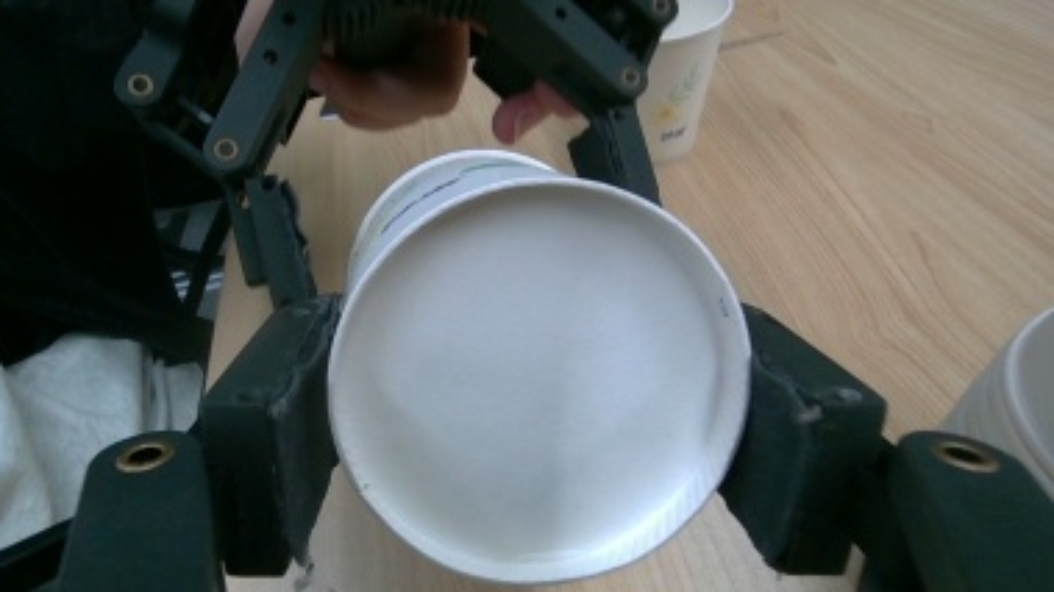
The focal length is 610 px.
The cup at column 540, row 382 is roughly 5.6 cm across.
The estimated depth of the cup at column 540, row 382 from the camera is 8.2 cm.
